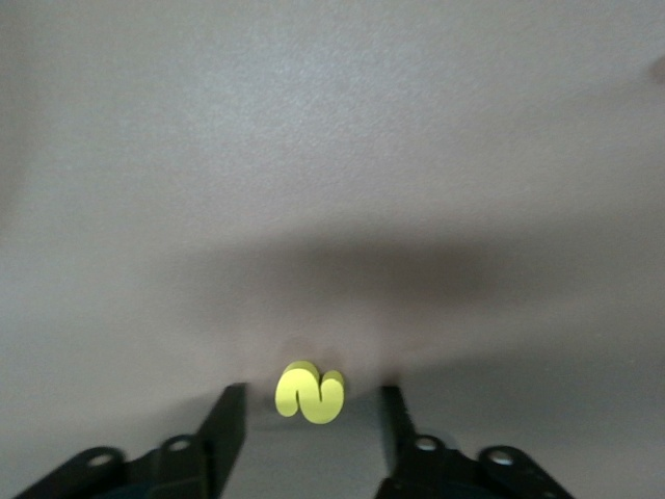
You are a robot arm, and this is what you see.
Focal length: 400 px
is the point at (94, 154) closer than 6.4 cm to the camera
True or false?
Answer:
false
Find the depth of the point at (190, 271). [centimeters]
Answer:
14.7
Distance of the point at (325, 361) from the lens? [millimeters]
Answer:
151
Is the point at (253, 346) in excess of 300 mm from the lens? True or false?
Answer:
false
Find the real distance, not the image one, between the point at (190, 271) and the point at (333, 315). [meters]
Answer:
0.055
